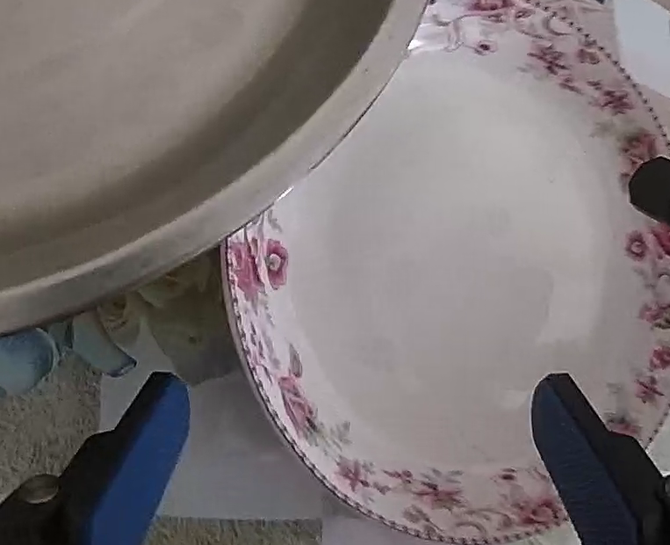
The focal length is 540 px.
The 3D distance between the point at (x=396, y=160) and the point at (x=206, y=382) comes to 9.0 cm.
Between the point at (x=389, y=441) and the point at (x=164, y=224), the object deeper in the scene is the point at (x=389, y=441).
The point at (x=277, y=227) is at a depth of 14.8 cm.
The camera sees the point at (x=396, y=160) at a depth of 16.8 cm.
